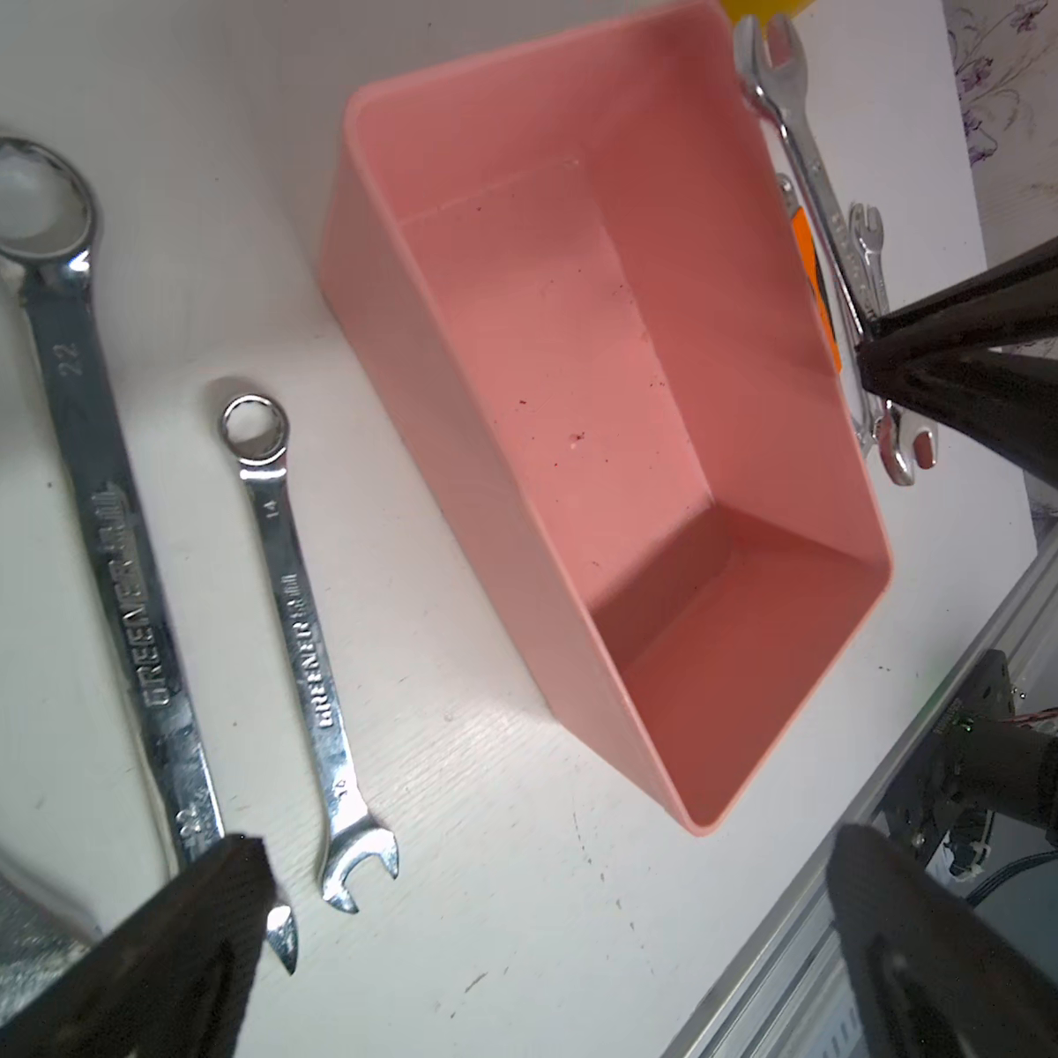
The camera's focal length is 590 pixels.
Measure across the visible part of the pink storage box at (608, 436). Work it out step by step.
Physical span ≈ 17.0 cm
Edge pixels: (433, 491), (832, 368)
Span in the image = sqrt((832 - 433)^2 + (491 - 368)^2) = 418 px
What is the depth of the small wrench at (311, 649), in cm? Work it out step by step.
Physical span ≈ 16.0 cm
Edge pixels: (255, 393), (358, 862)
Span in the image = sqrt((358 - 255)^2 + (862 - 393)^2) = 480 px
Depth = focal length * physical span / span in the image = 590 * 16.0 / 480 = 19.7 cm
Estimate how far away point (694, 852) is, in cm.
32.0
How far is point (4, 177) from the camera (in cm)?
16.4
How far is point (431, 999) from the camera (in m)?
0.237
